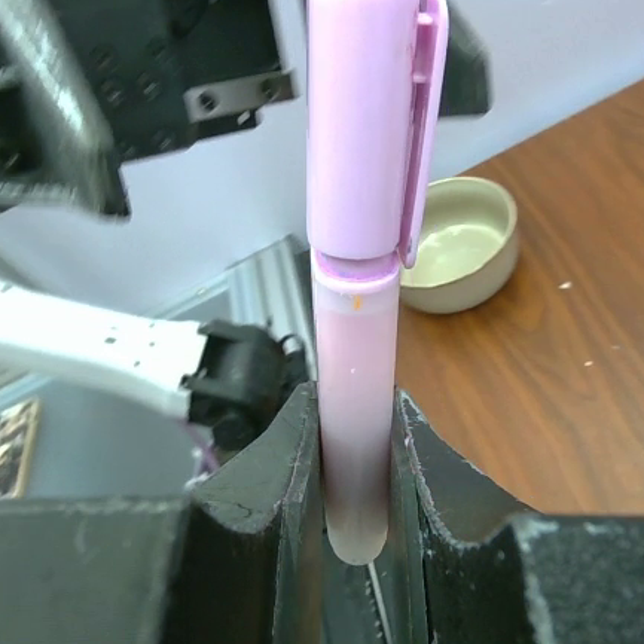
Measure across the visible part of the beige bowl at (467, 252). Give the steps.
Physical span ≈ 13.9 cm
Opposite edges: (446, 313), (486, 181)
Span in the image = √((486 - 446)² + (313 - 181)²) = 138 px
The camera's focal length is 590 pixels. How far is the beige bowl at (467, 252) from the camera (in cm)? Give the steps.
Distance from the camera = focal length · physical span / span in the image = 590 · 13.9 / 138 = 59.4 cm
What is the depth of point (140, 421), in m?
0.658
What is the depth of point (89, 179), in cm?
9.1
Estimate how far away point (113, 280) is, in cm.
73.2
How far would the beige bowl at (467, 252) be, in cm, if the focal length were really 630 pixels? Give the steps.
Distance from the camera = focal length · physical span / span in the image = 630 · 13.9 / 138 = 63.5 cm
